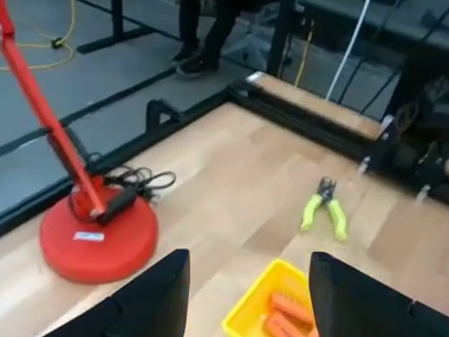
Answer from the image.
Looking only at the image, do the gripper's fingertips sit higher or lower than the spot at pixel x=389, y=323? In the image, the gripper's fingertips appear higher than the spot at pixel x=389, y=323.
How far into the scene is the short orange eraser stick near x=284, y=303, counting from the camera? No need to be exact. Its depth is about 44 cm.
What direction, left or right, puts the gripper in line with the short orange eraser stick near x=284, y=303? Easy: right.
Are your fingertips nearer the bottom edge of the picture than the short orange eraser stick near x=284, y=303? No.
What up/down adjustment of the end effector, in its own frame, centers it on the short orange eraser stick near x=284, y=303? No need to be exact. Should be 21 cm down.
